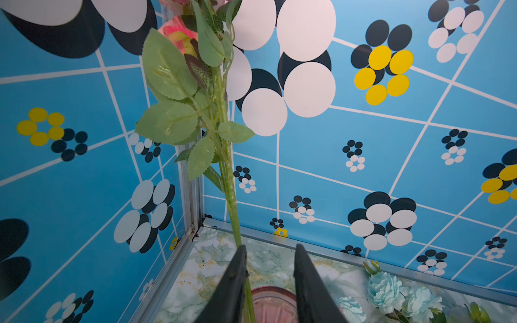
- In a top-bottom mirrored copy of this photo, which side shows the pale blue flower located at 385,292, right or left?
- right
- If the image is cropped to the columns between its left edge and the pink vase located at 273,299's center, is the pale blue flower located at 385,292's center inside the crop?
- no
